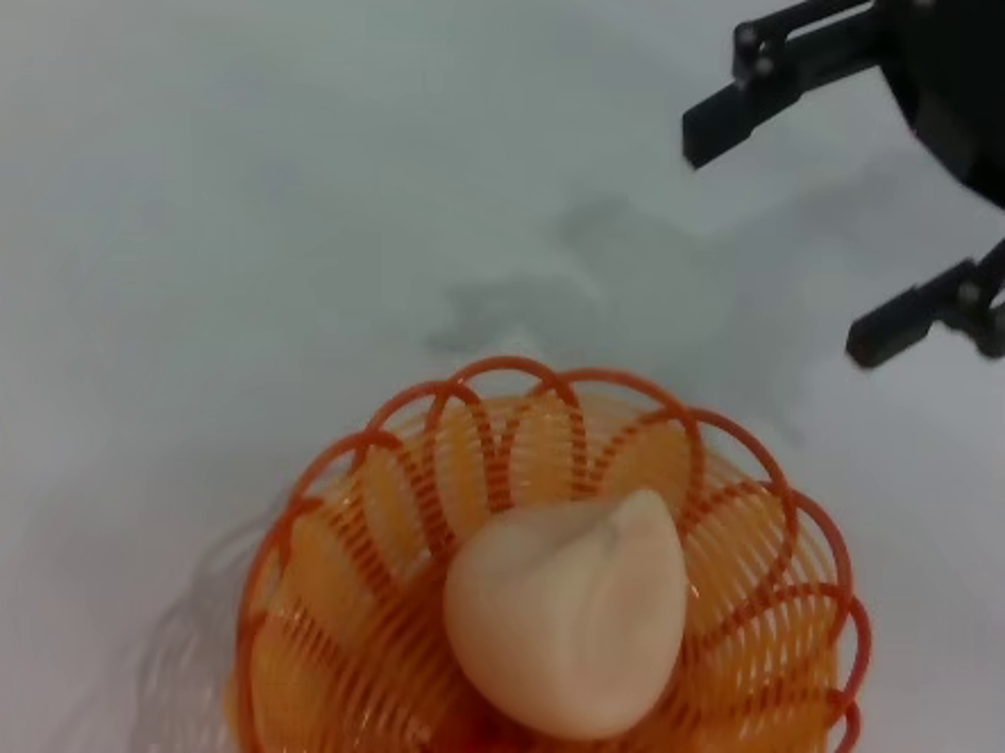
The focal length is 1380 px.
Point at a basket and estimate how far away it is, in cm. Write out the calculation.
Pixel: (366, 658)
Endpoints: (246, 586), (854, 586)
Apparent span = 854 − 246 = 608 px
Actual span ≈ 17.7 cm
Distance = focal length × actual span / apparent span = 1380 × 17.7 / 608 = 40.2 cm
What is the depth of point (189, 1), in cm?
57.2
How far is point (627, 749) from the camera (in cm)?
37.8
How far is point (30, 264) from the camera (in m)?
0.451
